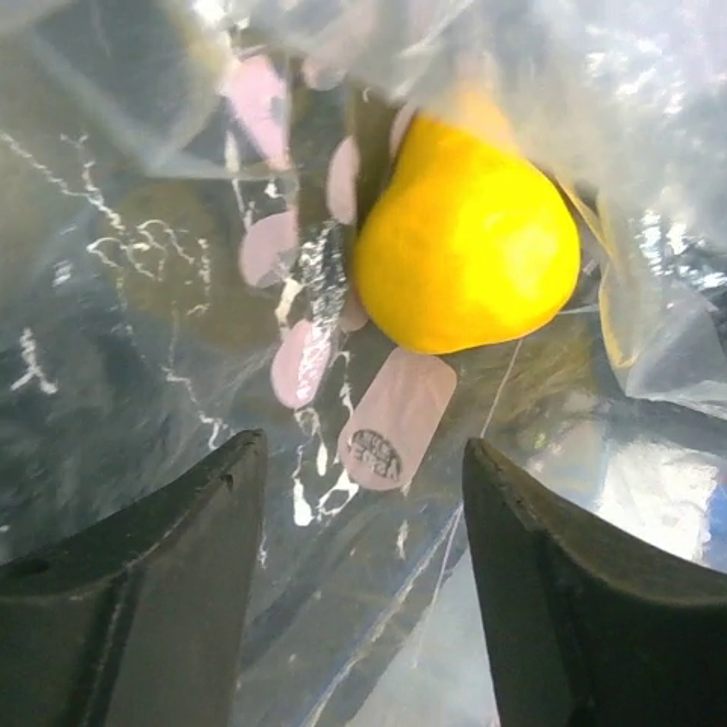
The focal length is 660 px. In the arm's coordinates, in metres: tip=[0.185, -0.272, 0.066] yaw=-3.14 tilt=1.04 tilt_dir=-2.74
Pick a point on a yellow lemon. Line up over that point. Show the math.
Yellow lemon: at (465, 253)
Spot straight below the gripper: (191, 379)
Offset right in the image ~ 0.063 m
Offset up in the image ~ 0.025 m
Image right, in the arm's axes = (cos(yaw), sin(yaw)) = (cos(-3.14), sin(-3.14)) = (-1.000, -0.002)
Image up, in the arm's axes = (-sin(yaw), cos(yaw)) = (0.002, -1.000)
Move = offset right * image right + offset up * image up = 0.063 * (-1.000, -0.002) + 0.025 * (0.002, -1.000) = (-0.063, -0.025) m
Goal = tip + move = (0.185, -0.272) + (-0.063, -0.025) = (0.122, -0.297) m
Distance to move = sqrt((-0.063)**2 + (-0.025)**2) = 0.068 m
Already lined up (within 0.02 m)? 0.068 >= 0.02, so no
